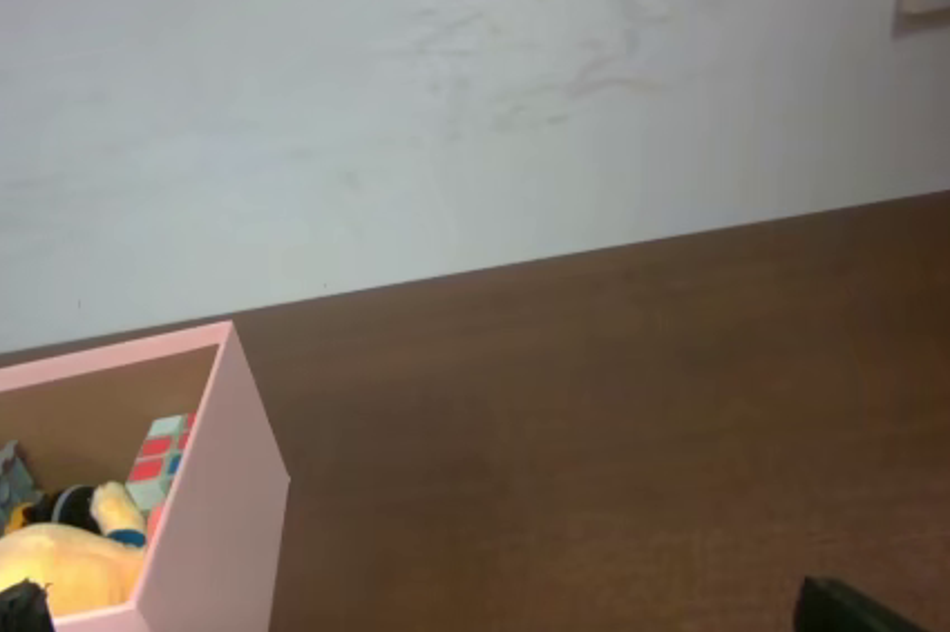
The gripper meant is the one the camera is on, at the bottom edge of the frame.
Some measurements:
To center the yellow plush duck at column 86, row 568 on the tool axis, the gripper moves 128 mm left and 126 mm down.
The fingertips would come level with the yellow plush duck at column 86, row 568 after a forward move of 155 mm.
